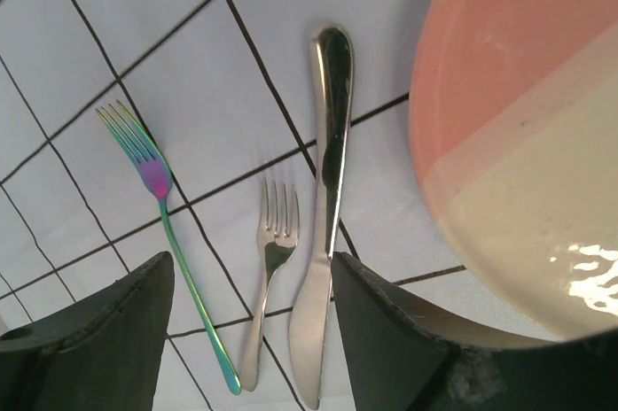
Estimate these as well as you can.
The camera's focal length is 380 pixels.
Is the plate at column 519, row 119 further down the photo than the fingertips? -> No.
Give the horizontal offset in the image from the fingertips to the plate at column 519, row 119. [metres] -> Best guess: 0.099 metres to the right.
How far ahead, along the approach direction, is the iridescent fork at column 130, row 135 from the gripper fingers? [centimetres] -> Around 9.6 centimetres to go.
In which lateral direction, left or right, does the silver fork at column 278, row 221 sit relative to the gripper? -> Going by the photo, right.
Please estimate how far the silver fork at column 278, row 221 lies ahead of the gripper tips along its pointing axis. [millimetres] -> Still 48 millimetres.
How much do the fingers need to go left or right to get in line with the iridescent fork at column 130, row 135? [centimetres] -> Around 7.1 centimetres to the left.
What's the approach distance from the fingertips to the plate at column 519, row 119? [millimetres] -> 34 millimetres along the approach axis.
